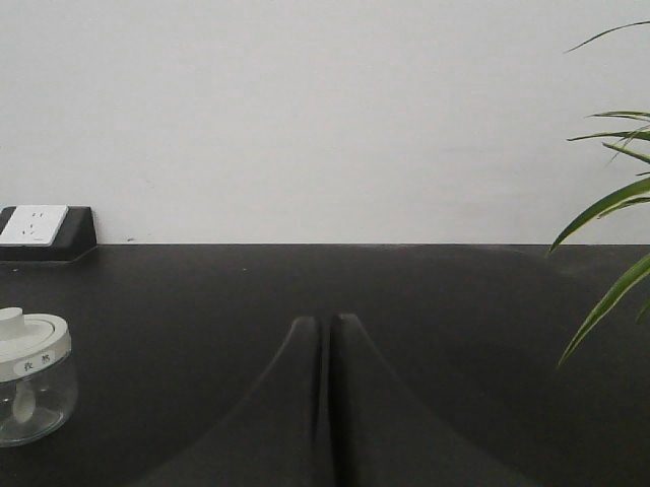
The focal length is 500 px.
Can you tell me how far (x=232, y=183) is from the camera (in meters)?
0.858

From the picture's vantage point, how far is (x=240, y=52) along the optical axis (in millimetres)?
788

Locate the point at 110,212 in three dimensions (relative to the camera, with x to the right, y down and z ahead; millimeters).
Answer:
(-378, -22, 876)

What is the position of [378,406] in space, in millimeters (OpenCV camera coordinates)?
(8, 29, 79)

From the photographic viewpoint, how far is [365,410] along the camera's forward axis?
0.079 m

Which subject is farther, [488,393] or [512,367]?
[512,367]

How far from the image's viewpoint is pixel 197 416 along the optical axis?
0.426 meters

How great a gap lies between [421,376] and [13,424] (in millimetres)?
346

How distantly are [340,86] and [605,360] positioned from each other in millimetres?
531

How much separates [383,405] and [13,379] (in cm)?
38.6

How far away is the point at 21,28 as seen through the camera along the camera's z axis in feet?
2.562

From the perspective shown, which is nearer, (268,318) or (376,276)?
(268,318)

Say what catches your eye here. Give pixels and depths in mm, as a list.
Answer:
- glassware (30, 379): 377 mm

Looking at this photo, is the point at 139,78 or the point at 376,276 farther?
the point at 139,78

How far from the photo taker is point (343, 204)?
869 millimetres

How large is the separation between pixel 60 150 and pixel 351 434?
905 millimetres

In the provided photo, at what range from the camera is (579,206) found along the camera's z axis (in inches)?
34.81

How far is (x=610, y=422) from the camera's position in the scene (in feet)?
1.387
